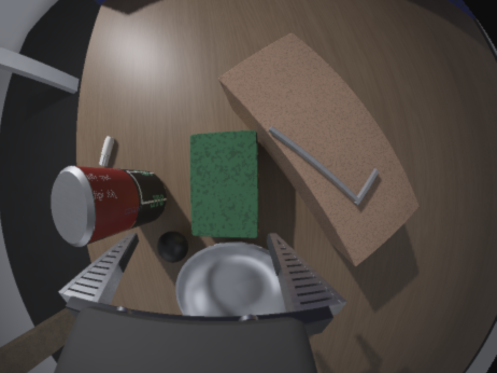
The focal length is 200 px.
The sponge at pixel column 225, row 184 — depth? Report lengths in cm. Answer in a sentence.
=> I'd estimate 17.9 cm.
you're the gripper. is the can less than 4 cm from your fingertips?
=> Nope
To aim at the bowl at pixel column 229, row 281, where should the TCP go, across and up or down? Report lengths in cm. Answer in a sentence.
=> Adjust 2.0 cm to the right and 13.0 cm down.
